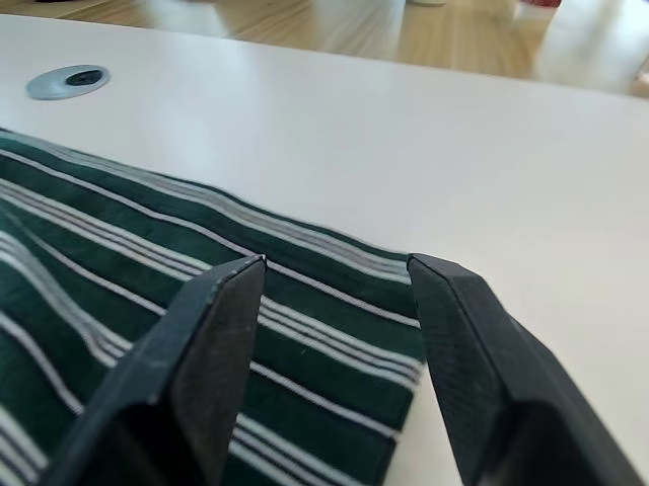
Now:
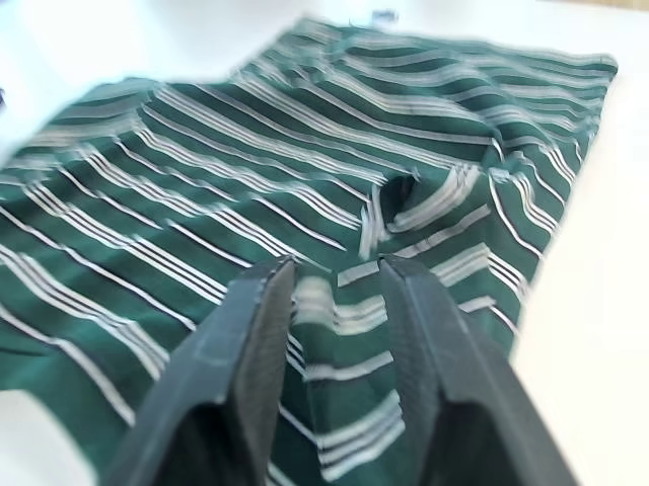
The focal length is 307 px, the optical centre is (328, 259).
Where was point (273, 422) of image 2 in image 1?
on the gripper
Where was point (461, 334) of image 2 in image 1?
on the gripper
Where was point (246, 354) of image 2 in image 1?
on the gripper
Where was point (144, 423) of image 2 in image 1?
on the gripper
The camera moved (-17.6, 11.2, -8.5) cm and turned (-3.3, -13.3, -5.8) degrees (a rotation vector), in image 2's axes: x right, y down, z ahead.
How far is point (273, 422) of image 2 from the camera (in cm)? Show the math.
In image 1: it moves with the camera, so can't triangulate
Depth: about 6.9 cm
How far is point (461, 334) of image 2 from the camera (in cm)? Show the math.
In image 1: it moves with the camera, so can't triangulate
Depth: about 6.1 cm
